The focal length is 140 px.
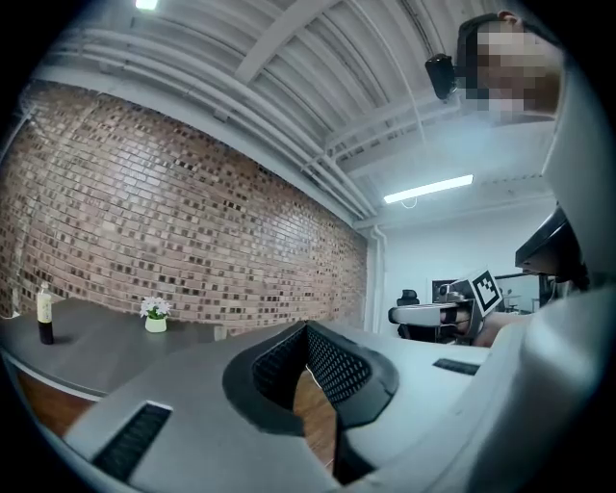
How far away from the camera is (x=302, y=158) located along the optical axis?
1.51 meters

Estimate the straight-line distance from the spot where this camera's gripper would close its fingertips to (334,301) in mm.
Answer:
2274

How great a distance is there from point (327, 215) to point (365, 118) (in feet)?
4.66

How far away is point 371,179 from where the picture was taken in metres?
2.28

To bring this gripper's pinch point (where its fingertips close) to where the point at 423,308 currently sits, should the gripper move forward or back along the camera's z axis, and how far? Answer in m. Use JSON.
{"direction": "forward", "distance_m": 0.034}

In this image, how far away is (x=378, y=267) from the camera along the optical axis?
2849mm

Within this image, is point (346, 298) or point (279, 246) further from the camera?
point (346, 298)

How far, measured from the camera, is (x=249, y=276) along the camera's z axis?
125.9 cm

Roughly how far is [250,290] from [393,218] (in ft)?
8.45

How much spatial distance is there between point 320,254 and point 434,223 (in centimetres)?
246.6

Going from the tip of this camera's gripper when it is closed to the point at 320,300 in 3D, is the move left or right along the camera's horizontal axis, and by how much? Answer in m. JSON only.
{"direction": "right", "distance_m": 0.167}

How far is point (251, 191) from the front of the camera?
53.32 inches

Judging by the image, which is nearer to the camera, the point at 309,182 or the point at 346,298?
the point at 309,182

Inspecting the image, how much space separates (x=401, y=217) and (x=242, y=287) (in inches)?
105.99

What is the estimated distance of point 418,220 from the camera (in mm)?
2203

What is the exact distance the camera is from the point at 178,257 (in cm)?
85.2

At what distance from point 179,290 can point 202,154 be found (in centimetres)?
114.7

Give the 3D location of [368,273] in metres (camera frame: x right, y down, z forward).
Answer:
(1.429, 0.670, 3.239)

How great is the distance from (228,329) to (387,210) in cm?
299.5

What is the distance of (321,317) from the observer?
1.93 m

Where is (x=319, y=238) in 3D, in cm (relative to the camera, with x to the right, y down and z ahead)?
(16.5, -10.3, 205.0)

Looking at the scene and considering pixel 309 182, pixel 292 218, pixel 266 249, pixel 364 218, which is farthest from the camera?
pixel 364 218

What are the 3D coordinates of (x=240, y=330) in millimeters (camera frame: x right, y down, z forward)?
(-598, 759, 1116)

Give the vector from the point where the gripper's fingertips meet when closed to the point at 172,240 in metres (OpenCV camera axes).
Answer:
(-0.984, -0.092, 0.720)

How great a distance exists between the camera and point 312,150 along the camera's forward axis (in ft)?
4.79

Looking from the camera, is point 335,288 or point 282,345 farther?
point 335,288

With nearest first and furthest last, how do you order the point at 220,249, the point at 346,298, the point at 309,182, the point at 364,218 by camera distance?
the point at 220,249 → the point at 309,182 → the point at 346,298 → the point at 364,218
